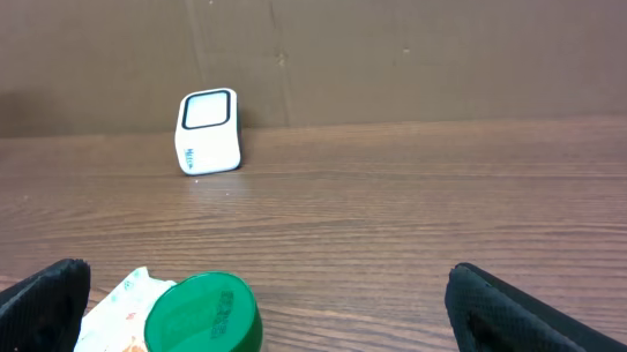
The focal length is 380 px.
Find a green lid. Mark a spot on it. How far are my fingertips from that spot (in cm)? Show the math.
Where the fingertips would meet: at (268, 280), depth ≈ 9.5 cm
Green lid: at (204, 315), depth ≈ 21.4 cm
Forward = object depth - fingertip depth = 21.4 - 9.5 = 11.9 cm
Right of the fingertips ≈ -3.7 cm
Down from the fingertips ≈ 6.4 cm
Straight-line distance = sqrt(forward^2 + right^2 + down^2) = sqrt(11.9^2 + (-3.7)^2 + 6.4^2) = 14.0 cm
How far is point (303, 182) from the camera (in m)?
0.481
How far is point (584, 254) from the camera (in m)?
0.312
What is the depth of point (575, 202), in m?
0.369
